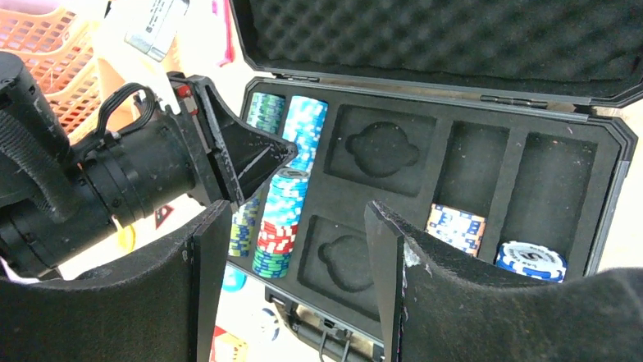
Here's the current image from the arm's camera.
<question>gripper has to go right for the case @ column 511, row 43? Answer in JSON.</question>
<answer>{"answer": true}</answer>
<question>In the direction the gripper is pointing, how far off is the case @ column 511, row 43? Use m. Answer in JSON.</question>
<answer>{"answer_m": 0.146}</answer>
